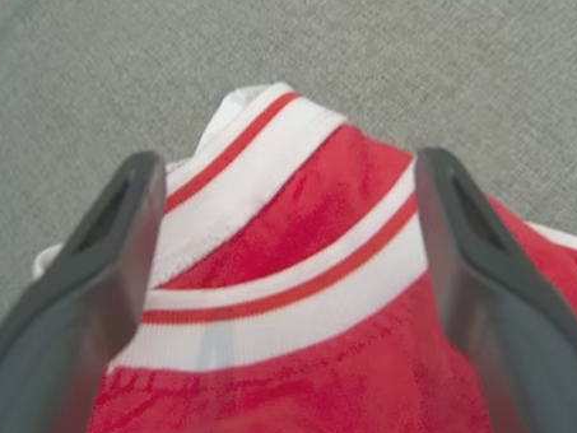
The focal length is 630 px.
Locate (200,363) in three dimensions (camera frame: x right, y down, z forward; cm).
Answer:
(-2.2, 3.6, 16.4)

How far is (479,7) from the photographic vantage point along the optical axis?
214 millimetres

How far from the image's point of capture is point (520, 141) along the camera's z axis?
0.195 meters

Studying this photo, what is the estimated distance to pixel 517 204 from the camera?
187 millimetres

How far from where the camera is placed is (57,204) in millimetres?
212

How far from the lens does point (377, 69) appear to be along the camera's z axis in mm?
212

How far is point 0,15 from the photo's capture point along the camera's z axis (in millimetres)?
248

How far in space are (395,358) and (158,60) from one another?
0.445 feet

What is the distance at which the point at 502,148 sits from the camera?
19.5 cm

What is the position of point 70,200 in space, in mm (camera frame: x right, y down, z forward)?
(-73, -5, 211)

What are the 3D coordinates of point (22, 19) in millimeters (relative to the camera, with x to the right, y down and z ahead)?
(-109, -80, 245)

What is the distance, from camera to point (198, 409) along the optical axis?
0.163m

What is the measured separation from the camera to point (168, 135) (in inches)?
8.40

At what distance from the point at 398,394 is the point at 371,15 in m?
0.130
